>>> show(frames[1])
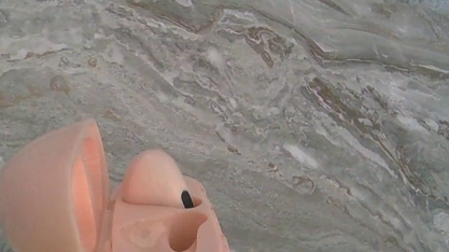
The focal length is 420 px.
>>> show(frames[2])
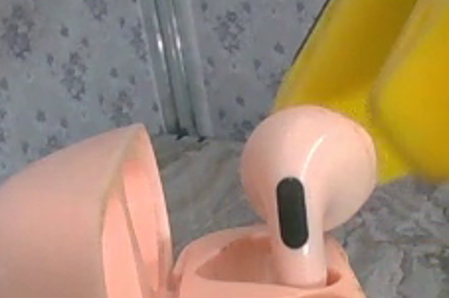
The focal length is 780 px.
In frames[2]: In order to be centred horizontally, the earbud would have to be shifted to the left.
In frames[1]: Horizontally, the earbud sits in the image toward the left.
